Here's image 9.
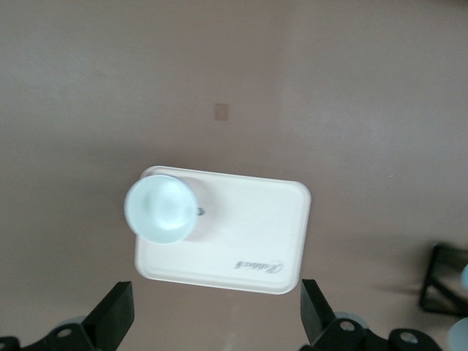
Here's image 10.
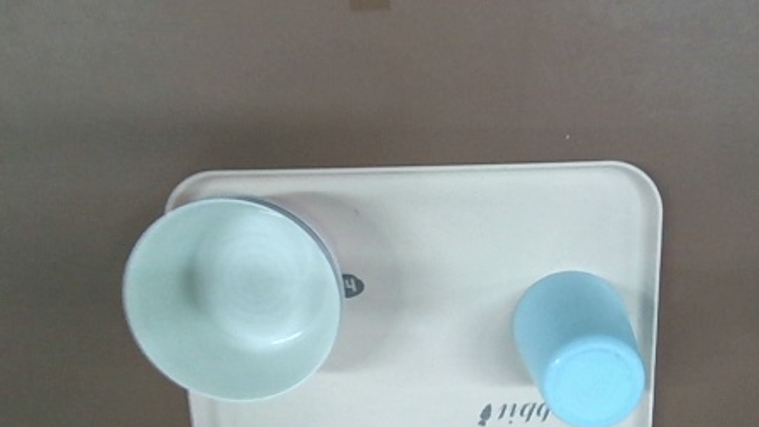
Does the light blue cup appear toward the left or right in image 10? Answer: right
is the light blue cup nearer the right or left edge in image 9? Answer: left
